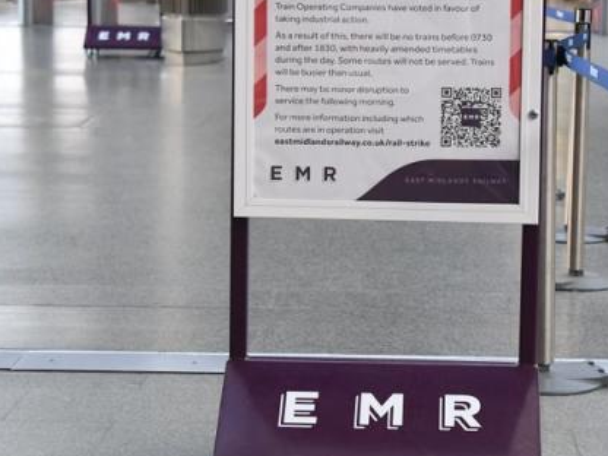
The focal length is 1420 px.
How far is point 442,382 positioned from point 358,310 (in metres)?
1.37

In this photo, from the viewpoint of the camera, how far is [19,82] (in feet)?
39.1

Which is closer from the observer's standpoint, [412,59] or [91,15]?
[412,59]

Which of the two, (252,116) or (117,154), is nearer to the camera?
(252,116)

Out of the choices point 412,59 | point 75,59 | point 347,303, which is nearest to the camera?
point 412,59

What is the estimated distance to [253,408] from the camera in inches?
125

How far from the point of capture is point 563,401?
12.1ft

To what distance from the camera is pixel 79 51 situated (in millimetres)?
15842

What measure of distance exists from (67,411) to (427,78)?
1.27 metres

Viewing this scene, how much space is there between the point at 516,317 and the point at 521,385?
4.45 ft

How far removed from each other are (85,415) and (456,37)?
1342 millimetres

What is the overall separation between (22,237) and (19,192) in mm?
999

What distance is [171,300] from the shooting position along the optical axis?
4696mm

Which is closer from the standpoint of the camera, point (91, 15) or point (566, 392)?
point (566, 392)

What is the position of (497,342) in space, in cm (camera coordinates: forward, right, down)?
(421, 57, 34)

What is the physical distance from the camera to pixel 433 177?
10.3 ft

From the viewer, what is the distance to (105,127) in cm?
894

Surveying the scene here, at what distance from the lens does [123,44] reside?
14.4 metres

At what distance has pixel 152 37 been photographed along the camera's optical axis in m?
14.4

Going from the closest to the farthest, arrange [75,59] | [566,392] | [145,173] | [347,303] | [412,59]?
[412,59], [566,392], [347,303], [145,173], [75,59]

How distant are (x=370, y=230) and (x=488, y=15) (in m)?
2.85

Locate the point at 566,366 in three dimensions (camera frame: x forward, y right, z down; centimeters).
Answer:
(394, 73, 38)

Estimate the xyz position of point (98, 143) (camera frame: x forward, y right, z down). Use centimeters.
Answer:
(821, -117, -48)
